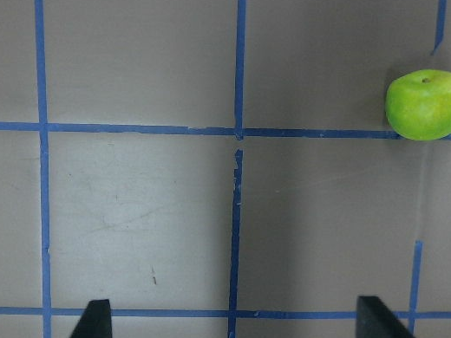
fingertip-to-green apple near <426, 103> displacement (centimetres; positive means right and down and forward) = (22.7, -8.9, 28.2)
